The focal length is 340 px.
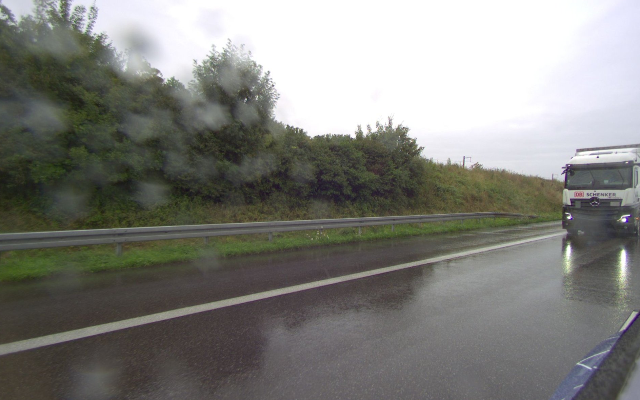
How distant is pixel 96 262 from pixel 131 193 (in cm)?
505

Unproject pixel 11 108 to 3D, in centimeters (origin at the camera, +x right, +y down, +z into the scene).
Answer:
(-881, -252, 952)

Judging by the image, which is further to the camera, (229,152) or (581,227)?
(581,227)

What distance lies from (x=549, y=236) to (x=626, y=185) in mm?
3706

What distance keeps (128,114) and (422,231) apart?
12053 millimetres

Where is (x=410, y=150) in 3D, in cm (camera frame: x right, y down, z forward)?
(567, -298, 2120)

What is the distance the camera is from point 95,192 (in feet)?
34.6

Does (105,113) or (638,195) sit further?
(638,195)

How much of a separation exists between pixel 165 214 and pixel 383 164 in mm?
12374

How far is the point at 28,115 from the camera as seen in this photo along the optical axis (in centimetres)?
933

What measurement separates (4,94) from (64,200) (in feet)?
10.2

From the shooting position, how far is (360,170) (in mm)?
17217

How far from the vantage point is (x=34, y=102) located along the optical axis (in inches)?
375

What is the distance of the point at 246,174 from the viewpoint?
14924 mm

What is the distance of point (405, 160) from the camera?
21.1 metres

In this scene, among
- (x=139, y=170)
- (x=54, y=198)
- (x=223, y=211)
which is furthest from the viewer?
(x=223, y=211)

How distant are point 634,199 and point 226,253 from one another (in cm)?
1588

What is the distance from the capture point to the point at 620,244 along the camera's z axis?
37.2 feet

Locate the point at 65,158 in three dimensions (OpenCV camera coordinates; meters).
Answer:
(-7.41, -1.17, 9.76)

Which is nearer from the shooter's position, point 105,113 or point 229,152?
point 105,113

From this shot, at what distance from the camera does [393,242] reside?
43.4ft

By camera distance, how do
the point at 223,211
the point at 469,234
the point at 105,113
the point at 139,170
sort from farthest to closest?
1. the point at 469,234
2. the point at 223,211
3. the point at 139,170
4. the point at 105,113

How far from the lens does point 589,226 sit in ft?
47.8
